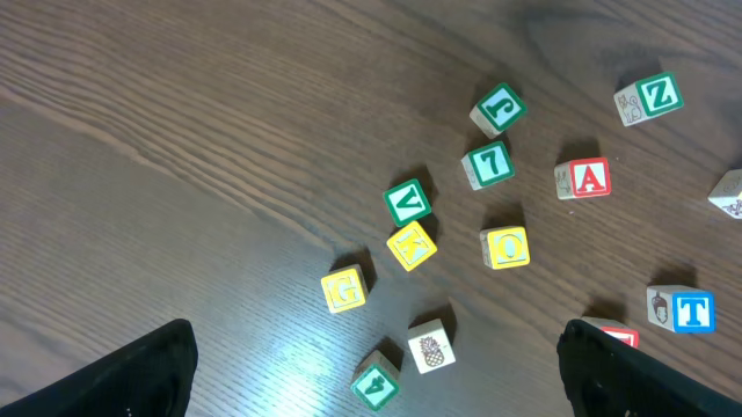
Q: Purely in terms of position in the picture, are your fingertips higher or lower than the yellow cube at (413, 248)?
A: lower
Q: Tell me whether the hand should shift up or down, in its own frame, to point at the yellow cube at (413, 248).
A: down
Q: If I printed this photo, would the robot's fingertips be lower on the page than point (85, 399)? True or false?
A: false
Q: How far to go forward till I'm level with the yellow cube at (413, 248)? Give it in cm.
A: about 18.4 cm
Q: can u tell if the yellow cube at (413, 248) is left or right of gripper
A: right
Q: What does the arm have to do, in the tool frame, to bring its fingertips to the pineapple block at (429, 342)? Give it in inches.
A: right: 1.8 in, down: 6.0 in, forward: 5.9 in
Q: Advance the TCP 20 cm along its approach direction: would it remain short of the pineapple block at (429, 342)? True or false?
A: false
